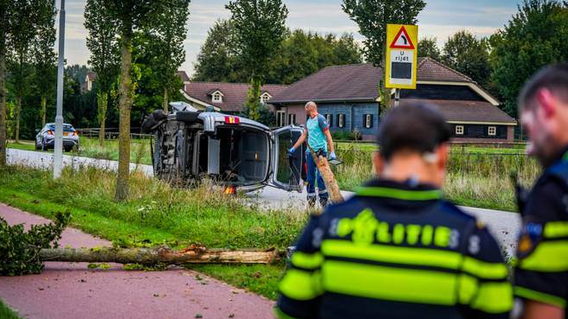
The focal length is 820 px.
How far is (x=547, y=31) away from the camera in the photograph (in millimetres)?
70944

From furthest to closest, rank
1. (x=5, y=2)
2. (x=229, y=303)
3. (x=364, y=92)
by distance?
(x=364, y=92)
(x=5, y=2)
(x=229, y=303)

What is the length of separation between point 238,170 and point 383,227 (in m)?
15.9

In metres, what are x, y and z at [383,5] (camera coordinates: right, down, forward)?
(3.47, -5.40, 28.76)

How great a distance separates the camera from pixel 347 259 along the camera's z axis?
2.31 meters

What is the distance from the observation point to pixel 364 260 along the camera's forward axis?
2.28 metres

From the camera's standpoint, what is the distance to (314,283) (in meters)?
2.41

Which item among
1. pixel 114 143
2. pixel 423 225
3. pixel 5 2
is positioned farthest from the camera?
pixel 114 143

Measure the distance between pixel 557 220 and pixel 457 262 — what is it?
1.00 ft

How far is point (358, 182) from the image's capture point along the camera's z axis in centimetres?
2094

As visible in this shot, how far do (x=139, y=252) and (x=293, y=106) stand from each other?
64.7m

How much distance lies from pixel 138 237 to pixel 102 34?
98.1 ft

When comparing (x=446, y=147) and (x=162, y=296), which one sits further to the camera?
(x=162, y=296)

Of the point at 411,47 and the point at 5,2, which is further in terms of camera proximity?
the point at 5,2

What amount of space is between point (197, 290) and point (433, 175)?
618cm

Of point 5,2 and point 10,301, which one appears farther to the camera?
point 5,2

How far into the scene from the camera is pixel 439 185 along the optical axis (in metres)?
2.38

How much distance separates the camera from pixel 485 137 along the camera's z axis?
64.0 metres

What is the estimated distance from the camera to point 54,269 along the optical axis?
952 centimetres

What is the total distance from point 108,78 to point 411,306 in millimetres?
44092

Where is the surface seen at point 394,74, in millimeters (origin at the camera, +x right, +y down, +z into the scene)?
(1410, -1084, 10492)

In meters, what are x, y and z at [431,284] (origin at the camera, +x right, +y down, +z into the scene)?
(0.40, 0.34, 2.24)

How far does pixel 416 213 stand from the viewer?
2.30 meters
